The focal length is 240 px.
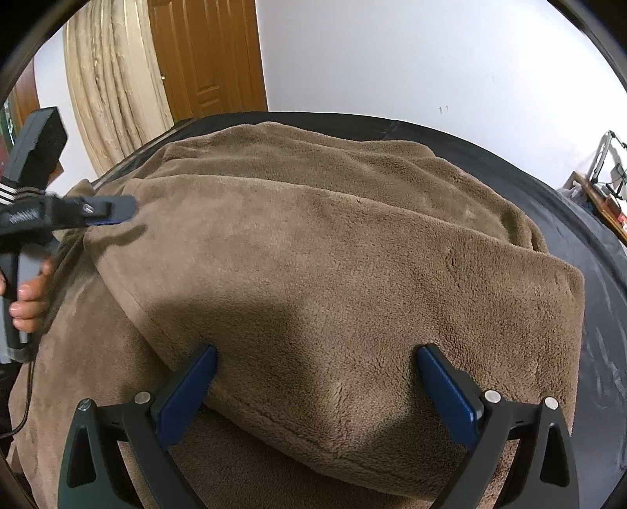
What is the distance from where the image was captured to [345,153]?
0.21 m

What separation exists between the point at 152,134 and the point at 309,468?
3.879 ft

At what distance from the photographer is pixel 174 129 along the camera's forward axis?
49.6cm

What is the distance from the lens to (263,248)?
0.13 metres

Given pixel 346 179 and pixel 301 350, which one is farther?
pixel 346 179

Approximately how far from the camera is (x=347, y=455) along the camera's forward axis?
7.4 cm

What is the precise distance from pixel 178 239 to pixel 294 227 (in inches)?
3.42

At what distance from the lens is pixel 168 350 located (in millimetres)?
105

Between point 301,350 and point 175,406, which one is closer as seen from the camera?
point 175,406

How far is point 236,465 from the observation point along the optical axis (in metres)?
0.08

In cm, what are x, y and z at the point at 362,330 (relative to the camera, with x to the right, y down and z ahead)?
(1.9, 2.4, 10.3)

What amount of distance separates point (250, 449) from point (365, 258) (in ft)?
0.37

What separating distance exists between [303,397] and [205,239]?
114 millimetres

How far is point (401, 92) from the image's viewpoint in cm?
108.5

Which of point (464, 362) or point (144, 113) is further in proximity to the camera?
point (144, 113)

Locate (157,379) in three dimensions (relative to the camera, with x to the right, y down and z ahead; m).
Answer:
(-0.091, 0.058, 0.105)

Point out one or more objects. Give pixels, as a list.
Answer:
- black bed cover (568, 219)
- beige curtain (114, 78)

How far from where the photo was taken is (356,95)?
4.017 feet
